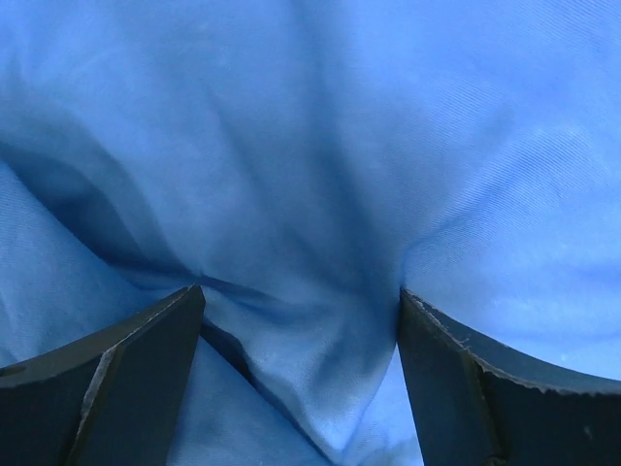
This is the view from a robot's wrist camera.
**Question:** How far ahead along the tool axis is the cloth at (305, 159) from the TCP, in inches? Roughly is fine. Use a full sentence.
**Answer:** Along where the gripper points, the separation between its tips and the cloth at (305, 159) is 1 in.

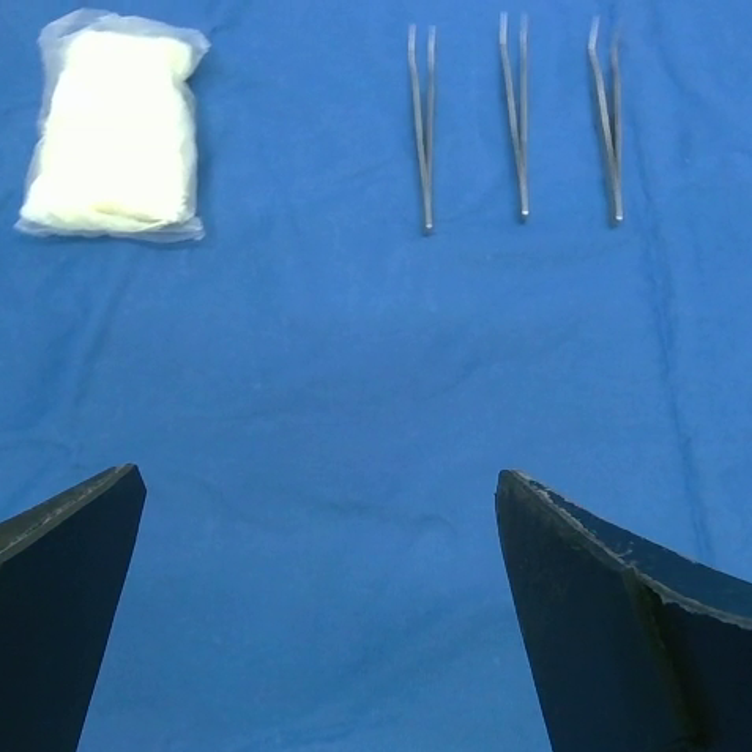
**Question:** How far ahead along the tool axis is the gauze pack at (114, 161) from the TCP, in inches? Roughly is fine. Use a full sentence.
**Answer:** Along where the gripper points, the separation between its tips and the gauze pack at (114, 161) is 8 in.

